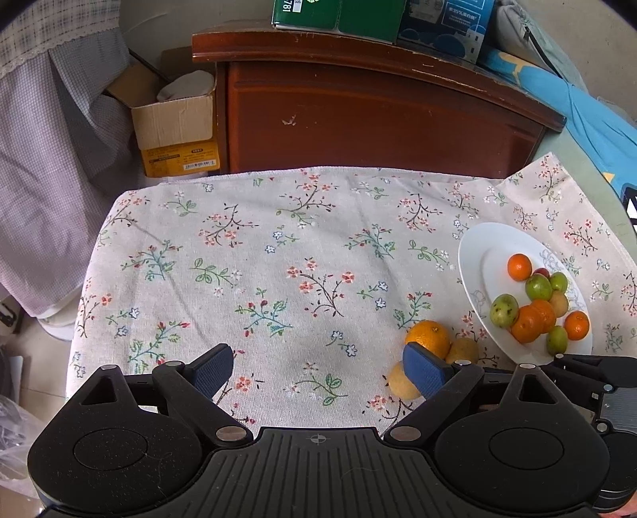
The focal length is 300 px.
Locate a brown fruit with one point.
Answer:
[401,381]

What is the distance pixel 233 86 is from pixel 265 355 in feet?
0.80

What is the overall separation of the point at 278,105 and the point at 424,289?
228 millimetres

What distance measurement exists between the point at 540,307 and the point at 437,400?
23.1 cm

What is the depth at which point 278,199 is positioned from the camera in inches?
11.80

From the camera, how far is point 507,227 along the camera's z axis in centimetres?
31.7

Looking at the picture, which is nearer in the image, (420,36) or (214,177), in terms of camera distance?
(214,177)

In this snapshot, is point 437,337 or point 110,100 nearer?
point 437,337

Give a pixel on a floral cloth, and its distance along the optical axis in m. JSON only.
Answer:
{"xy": [279, 259], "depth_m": 0.254}

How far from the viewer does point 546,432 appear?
47 mm

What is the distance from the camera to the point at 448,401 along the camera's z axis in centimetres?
7.1

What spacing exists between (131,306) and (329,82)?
0.27m

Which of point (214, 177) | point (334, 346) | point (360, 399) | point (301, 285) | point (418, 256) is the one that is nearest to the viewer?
point (360, 399)

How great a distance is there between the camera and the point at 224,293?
0.23m

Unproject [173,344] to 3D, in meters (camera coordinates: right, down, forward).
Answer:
(-0.104, 0.049, 0.191)

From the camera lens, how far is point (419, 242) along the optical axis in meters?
0.29

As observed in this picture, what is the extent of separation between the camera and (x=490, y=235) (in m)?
0.30

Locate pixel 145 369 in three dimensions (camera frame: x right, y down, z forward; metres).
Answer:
(-0.121, 0.065, 0.175)

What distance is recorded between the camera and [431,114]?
0.29 m

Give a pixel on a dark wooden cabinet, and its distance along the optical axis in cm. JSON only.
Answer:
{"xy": [378, 116], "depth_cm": 28.8}

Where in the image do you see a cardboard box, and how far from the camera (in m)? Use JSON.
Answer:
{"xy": [175, 120], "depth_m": 0.349}
